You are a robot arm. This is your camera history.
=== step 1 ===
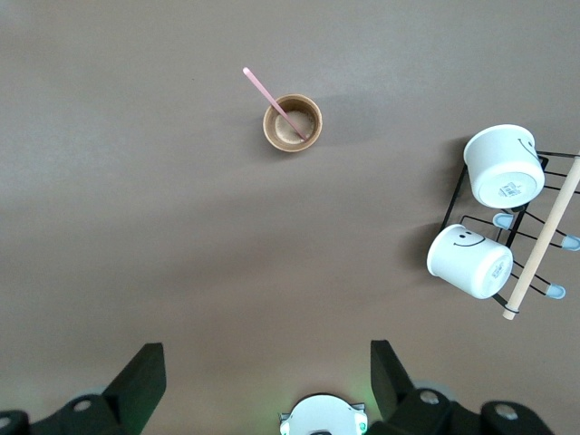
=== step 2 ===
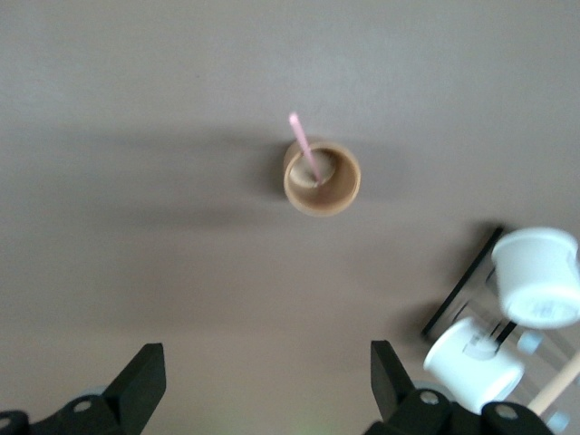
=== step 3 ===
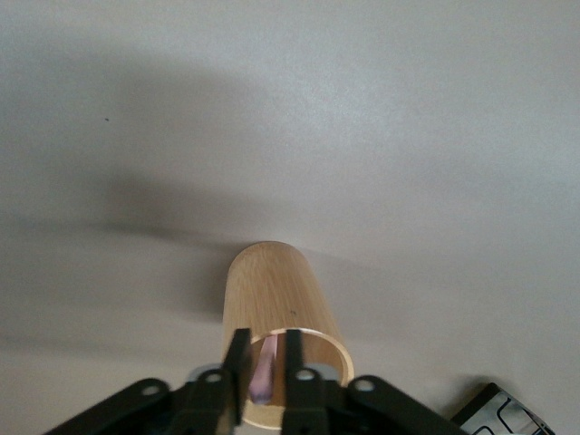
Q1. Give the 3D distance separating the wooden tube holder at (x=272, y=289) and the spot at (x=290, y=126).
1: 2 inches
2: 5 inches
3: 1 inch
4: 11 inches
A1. 2

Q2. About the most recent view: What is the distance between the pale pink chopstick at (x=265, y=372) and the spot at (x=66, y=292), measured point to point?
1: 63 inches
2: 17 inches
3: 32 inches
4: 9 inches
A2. 4

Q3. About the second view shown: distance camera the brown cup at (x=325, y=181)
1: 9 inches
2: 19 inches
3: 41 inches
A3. 2

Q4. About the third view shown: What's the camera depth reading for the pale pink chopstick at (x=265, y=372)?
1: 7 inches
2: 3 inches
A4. 1

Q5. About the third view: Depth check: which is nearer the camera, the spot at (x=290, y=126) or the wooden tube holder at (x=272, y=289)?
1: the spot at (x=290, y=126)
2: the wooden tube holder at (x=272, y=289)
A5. 2

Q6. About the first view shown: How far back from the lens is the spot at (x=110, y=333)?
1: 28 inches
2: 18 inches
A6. 1

